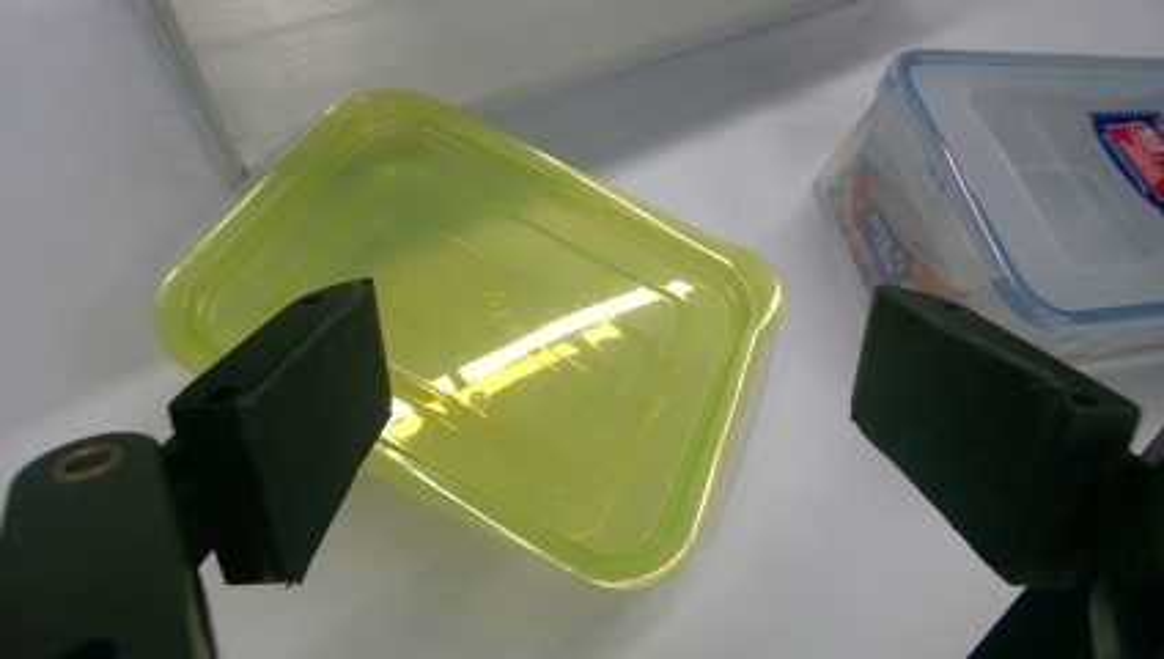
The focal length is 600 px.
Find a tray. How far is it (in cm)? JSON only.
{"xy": [481, 317], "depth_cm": 21.8}
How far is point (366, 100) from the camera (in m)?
0.187
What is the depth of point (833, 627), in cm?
19.4
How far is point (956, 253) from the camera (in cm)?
20.6
